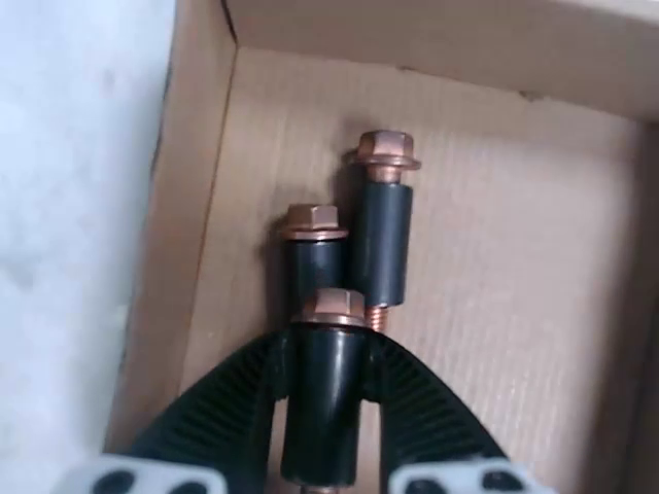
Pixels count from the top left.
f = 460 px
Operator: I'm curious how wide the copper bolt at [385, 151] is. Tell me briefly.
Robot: 17 mm, roughly.
